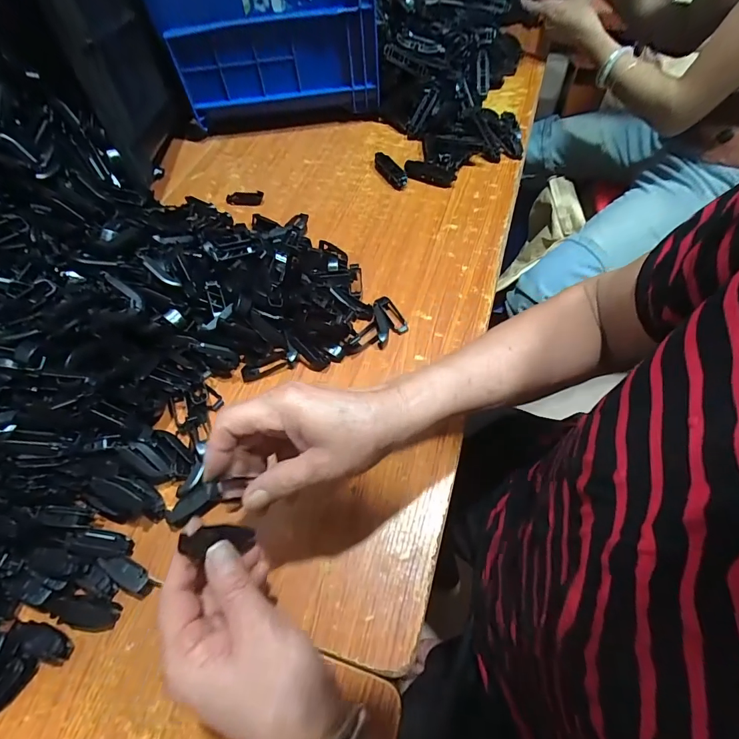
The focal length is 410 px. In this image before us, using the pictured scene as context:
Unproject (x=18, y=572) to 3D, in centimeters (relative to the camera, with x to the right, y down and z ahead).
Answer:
(-28.6, 16.5, 33.3)

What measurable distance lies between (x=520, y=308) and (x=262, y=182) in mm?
478

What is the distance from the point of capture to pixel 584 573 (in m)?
0.253

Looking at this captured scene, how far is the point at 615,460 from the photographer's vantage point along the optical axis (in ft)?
0.833

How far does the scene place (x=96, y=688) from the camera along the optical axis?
30.9 cm

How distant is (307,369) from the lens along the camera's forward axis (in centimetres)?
44.2

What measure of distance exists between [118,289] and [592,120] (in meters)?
0.903

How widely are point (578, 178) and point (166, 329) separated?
863 mm

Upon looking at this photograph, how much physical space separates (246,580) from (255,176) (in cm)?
58.2

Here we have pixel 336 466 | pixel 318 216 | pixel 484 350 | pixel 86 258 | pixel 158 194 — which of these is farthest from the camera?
pixel 158 194

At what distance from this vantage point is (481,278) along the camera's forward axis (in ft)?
1.614

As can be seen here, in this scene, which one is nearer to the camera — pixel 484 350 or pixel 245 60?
pixel 484 350

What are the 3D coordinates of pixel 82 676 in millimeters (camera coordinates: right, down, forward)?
(-219, 234, 313)

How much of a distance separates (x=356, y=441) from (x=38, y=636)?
0.985ft

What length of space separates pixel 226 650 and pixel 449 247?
1.519 feet

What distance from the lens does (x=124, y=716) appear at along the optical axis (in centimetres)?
30.0

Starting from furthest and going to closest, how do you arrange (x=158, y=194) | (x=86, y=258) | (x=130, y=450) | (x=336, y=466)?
(x=158, y=194) → (x=86, y=258) → (x=130, y=450) → (x=336, y=466)

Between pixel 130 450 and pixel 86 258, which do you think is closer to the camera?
pixel 130 450

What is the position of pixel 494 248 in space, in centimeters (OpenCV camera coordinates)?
(15.9, -15.3, 51.8)

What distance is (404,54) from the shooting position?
616 mm

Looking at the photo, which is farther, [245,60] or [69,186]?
[245,60]

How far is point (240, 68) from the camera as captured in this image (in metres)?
0.602

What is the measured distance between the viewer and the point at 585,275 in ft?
2.234
